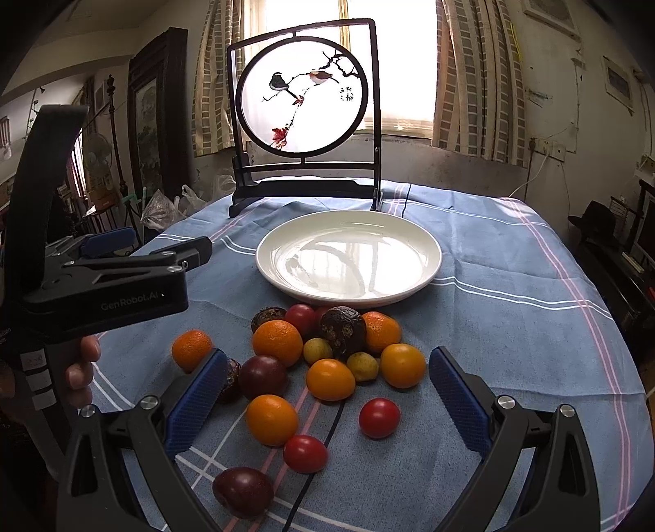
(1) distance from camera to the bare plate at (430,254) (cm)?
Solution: 33.3cm.
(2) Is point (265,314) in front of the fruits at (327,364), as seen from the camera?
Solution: No.
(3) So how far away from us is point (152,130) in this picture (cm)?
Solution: 115.7cm.
